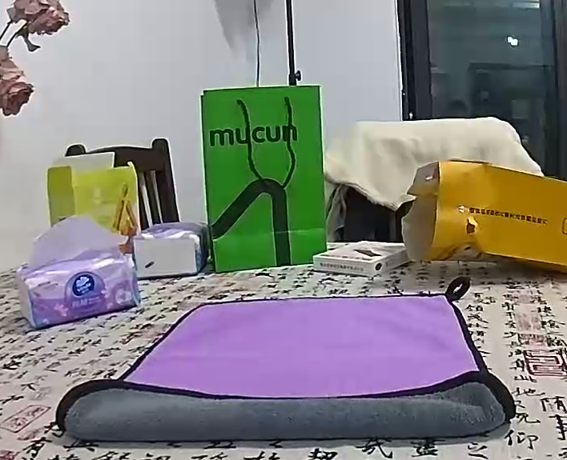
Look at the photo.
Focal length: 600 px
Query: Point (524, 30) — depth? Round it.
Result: 223 cm
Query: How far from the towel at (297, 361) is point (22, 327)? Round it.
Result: 38 cm
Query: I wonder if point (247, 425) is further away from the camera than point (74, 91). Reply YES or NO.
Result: NO
